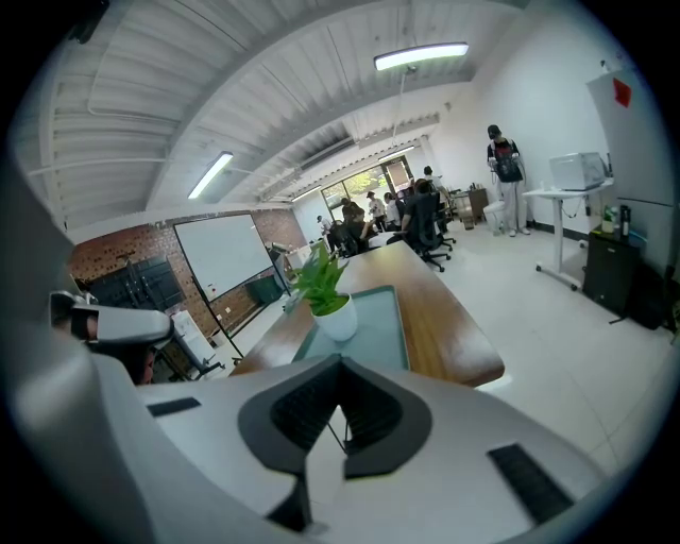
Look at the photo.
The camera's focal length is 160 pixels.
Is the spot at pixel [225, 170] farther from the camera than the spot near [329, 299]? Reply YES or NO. YES
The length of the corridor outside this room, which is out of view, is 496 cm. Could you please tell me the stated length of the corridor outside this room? The stated length of the corridor is 496 cm.
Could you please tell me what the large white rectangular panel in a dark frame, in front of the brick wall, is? It appears to be a whiteboard on a stand.
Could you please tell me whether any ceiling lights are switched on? Yes, they are.
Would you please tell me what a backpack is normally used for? A backpack is normally used for carrying belongings on one's back or shoulders.
